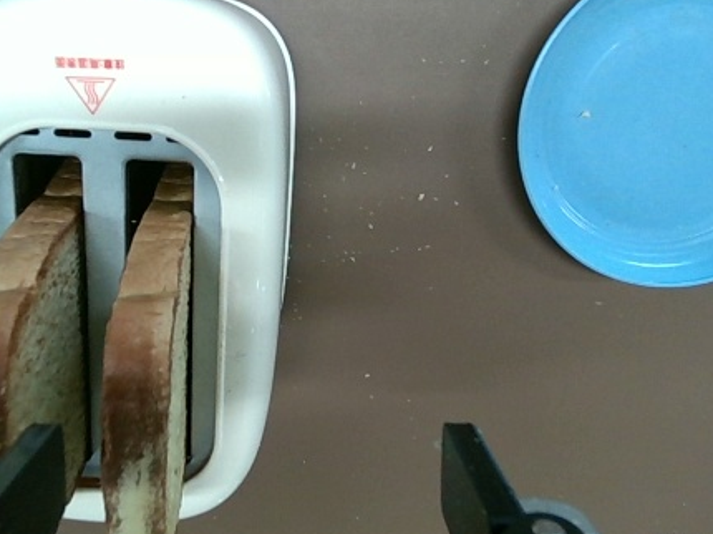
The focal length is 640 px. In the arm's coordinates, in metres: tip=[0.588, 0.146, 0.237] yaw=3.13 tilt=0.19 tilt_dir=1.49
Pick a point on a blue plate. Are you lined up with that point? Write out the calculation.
Blue plate: pixel (672, 116)
Spot straight below the gripper: (271, 292)
Offset right in the picture ≈ 0.235 m
Offset up in the picture ≈ 0.042 m
Picture right, in the arm's axes = (cos(yaw), sin(yaw)) = (cos(3.13), sin(3.13)) = (-1.000, 0.012)
Picture up, in the arm's axes = (-sin(yaw), cos(yaw)) = (-0.012, -1.000)
Move = offset right * picture right + offset up * picture up = 0.235 * (-1.000, 0.012) + 0.042 * (-0.012, -1.000) = (-0.236, -0.039) m
Goal = tip + move = (0.588, 0.146) + (-0.236, -0.039) = (0.352, 0.107) m
Length of the move = sqrt((-0.236)^2 + (-0.039)^2) = 0.239 m
Lined up (within 0.02 m)? 0.239 >= 0.02, so no
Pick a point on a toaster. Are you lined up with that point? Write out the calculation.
Toaster: pixel (118, 75)
Spot straight below the gripper: (271, 292)
Offset right in the picture ≈ -0.050 m
Offset up in the picture ≈ 0.084 m
Picture right, in the arm's axes = (cos(yaw), sin(yaw)) = (cos(3.13), sin(3.13)) = (-1.000, 0.012)
Picture up, in the arm's axes = (-sin(yaw), cos(yaw)) = (-0.012, -1.000)
Move = offset right * picture right + offset up * picture up = -0.050 * (-1.000, 0.012) + 0.084 * (-0.012, -1.000) = (0.049, -0.085) m
Goal = tip + move = (0.588, 0.146) + (0.049, -0.085) = (0.637, 0.061) m
Length of the move = sqrt(0.049^2 + (-0.085)^2) = 0.098 m
Lined up (within 0.02 m)? 0.098 >= 0.02, so no
